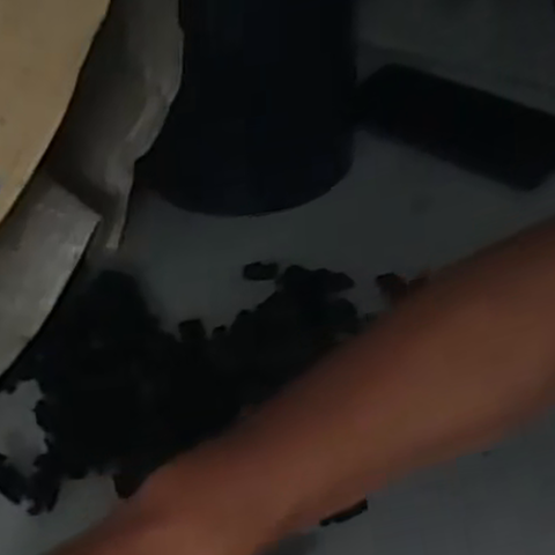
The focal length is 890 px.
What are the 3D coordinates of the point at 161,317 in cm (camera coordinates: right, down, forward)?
(-6.6, 2.3, 50.0)

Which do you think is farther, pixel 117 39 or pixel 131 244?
pixel 131 244

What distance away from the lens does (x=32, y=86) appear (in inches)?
15.70

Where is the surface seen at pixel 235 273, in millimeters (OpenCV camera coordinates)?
(-25, -2, 529)

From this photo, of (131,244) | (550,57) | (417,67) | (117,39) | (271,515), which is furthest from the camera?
(550,57)

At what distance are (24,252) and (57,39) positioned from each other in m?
0.13

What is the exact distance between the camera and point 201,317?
1.651 ft

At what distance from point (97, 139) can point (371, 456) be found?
0.28m

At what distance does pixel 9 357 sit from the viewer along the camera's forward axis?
46.7 cm

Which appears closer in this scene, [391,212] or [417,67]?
[391,212]

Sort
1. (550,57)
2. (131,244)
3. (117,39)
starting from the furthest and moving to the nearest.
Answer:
(550,57) → (131,244) → (117,39)

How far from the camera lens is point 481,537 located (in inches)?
15.12

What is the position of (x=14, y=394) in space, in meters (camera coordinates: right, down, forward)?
(-0.139, 0.062, 0.459)

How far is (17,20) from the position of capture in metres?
0.40

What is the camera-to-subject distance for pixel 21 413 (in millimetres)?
449

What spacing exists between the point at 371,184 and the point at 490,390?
10.97 inches

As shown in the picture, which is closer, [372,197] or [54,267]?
[54,267]

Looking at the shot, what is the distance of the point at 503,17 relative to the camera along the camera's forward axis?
2.777ft

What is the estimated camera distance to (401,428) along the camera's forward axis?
12.24 inches

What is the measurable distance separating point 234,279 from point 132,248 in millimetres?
69

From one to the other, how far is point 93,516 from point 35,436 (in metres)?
0.06

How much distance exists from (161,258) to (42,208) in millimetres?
87

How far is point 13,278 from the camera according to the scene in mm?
478
